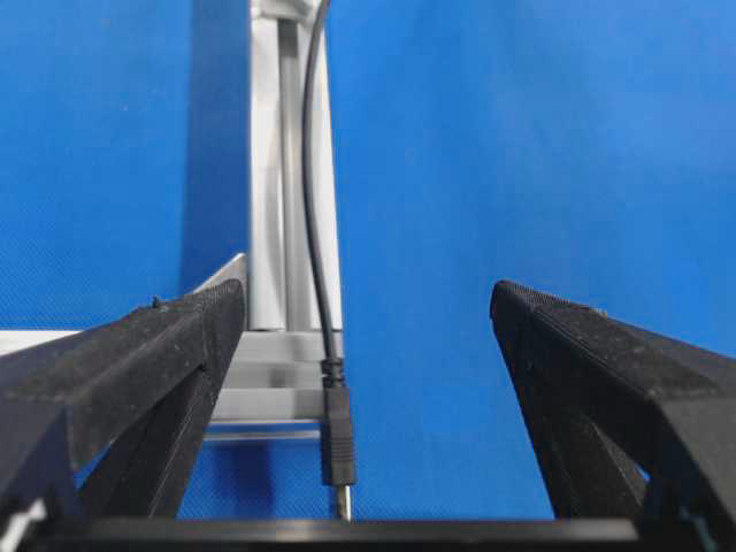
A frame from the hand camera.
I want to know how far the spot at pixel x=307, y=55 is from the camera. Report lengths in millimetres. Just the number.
274
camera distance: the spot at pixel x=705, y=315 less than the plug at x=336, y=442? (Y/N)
N
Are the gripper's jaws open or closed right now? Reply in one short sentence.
The gripper is open.
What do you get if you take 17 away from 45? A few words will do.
It's 28
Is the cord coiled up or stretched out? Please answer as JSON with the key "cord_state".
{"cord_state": "stretched out"}
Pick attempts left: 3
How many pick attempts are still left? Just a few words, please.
3 pick attempts
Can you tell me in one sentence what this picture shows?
Two dark gripper fingers are in front of a blue background, with silvery metal bars and a black cable ending in a slim connector between them.
